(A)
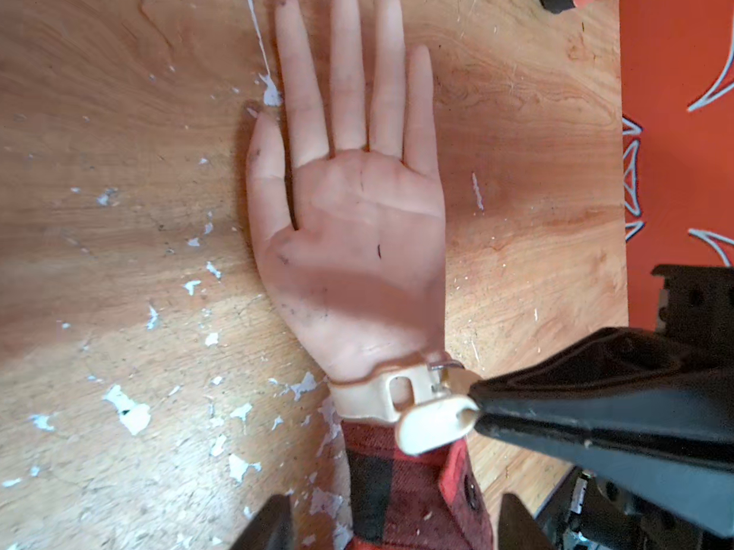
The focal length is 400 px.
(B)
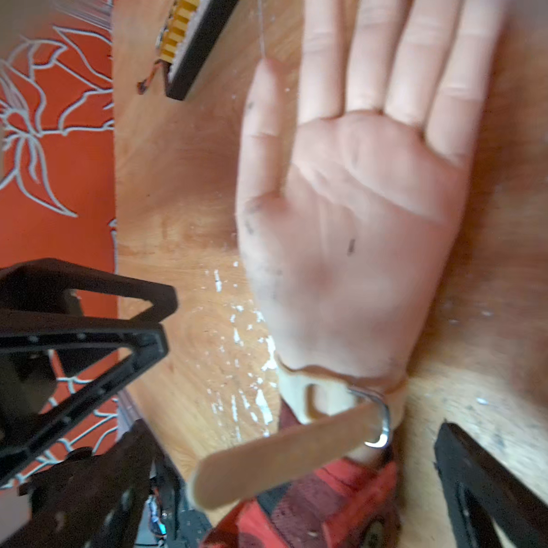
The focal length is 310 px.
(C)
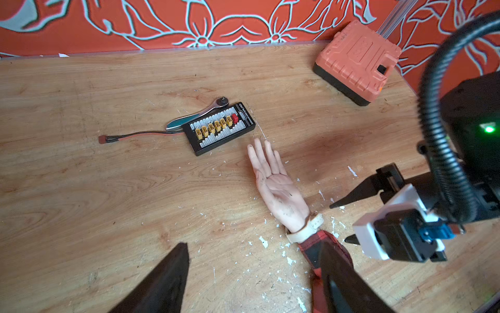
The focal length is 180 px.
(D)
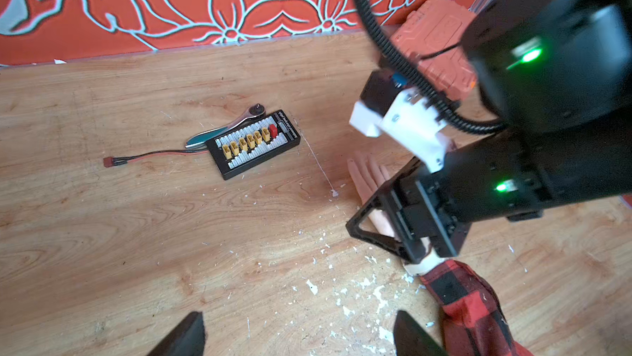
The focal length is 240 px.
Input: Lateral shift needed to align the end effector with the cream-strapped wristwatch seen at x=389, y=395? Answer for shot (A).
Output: The horizontal offset in the image from the tool tip to the cream-strapped wristwatch seen at x=389, y=395 is 1 mm left.
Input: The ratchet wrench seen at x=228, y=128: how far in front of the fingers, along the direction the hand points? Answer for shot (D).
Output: Only counting the approach direction, the ratchet wrench seen at x=228, y=128 is forward of the fingertip plane by 347 mm.
